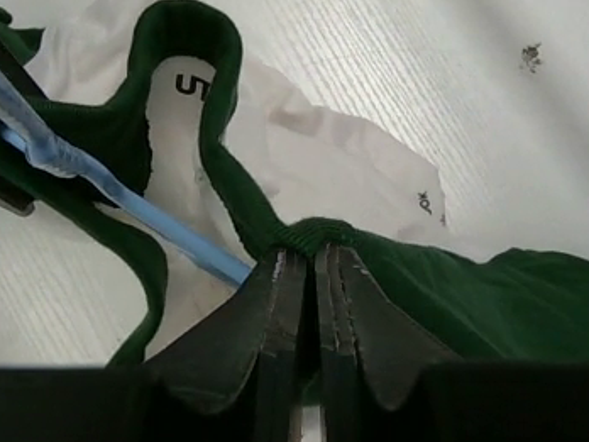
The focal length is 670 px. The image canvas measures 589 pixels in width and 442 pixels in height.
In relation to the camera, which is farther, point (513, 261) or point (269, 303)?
point (513, 261)

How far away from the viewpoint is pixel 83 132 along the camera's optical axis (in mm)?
164

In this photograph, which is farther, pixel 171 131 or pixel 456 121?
pixel 456 121

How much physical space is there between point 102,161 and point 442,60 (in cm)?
31.0

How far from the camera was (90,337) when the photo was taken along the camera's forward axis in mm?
414

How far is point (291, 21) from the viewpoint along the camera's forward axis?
17.19 inches

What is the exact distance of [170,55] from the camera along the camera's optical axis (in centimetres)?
20.2

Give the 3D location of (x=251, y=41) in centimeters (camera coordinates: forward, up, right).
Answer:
(43.6, 11.9, -2.8)

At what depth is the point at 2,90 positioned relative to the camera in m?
0.123

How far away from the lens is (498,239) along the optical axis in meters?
0.410

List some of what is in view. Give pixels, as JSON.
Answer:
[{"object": "green fabric", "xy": [522, 302]}]

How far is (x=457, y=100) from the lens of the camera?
424mm

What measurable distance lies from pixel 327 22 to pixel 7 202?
315 millimetres

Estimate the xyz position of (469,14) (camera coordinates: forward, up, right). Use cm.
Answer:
(43.1, 13.7, 11.7)

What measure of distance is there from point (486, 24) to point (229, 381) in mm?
407

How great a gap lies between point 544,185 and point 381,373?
0.371 meters

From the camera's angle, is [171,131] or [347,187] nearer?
[171,131]

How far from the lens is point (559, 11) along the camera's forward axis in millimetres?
428
